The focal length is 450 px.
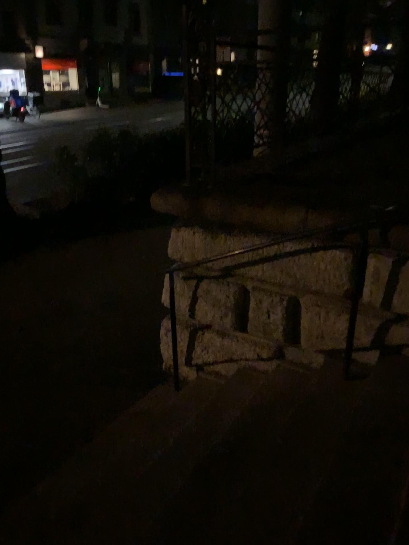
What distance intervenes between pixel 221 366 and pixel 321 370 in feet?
2.78

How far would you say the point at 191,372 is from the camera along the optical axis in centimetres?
376

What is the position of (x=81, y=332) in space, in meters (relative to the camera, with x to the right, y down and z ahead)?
(-1.21, 0.65, 4.46)

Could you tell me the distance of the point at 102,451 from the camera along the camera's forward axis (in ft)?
9.79

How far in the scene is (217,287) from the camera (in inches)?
133

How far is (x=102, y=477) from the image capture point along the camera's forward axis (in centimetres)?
268

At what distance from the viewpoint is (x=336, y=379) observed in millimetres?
2875

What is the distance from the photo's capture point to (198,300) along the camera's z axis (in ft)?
11.5

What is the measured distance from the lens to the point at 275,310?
10.4 ft

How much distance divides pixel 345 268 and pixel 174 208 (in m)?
1.26

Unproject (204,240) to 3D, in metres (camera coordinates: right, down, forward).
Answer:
(0.01, -0.19, 3.32)

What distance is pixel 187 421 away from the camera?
2977mm

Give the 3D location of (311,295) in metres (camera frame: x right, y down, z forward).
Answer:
(0.71, 0.20, 3.00)

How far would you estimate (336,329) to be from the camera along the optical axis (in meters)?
2.99
